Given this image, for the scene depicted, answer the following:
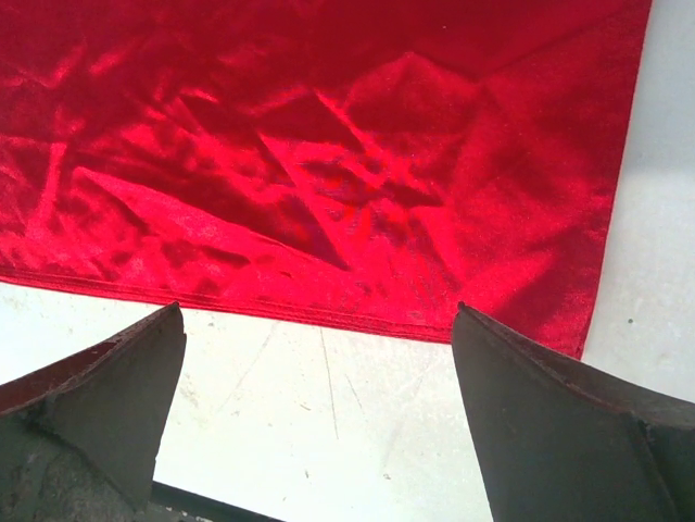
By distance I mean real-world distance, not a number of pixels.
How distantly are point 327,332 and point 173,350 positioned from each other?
12.5cm

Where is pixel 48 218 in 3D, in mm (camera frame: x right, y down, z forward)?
(-199, -28, 298)

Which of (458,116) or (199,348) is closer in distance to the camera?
(458,116)

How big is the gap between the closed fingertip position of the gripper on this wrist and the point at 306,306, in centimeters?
9.7

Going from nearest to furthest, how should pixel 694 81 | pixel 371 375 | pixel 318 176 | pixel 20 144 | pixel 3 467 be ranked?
pixel 3 467
pixel 694 81
pixel 318 176
pixel 371 375
pixel 20 144

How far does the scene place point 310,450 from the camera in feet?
0.97

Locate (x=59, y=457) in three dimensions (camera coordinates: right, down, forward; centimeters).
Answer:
(-4.8, 3.3, 7.5)

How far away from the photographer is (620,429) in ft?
0.22

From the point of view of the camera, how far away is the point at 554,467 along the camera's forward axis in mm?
87

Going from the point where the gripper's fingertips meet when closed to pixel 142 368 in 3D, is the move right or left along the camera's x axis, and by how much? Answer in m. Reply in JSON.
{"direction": "left", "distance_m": 0.039}

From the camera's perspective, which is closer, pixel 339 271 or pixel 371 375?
pixel 339 271

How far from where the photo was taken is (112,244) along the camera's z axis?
284 millimetres

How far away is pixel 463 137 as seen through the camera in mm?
184

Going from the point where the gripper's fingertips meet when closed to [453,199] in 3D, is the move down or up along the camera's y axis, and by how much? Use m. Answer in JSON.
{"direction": "up", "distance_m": 0.042}

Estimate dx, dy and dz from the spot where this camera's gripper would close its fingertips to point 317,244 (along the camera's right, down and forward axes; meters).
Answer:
(-0.005, -0.025, 0.079)

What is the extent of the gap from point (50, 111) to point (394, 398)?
0.829ft

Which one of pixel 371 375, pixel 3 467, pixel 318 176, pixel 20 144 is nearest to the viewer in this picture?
pixel 3 467

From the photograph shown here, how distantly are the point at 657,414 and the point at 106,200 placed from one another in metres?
0.28

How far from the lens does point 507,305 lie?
0.20 metres

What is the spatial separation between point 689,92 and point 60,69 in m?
0.28

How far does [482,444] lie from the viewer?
0.402 feet

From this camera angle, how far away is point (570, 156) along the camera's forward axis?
173 millimetres

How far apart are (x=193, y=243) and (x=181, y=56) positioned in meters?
0.10

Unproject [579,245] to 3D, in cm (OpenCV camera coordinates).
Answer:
(8.8, -0.6, 18.3)

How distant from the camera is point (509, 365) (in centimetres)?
10.6

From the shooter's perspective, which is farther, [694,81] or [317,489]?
[317,489]

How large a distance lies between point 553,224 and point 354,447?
6.88 inches
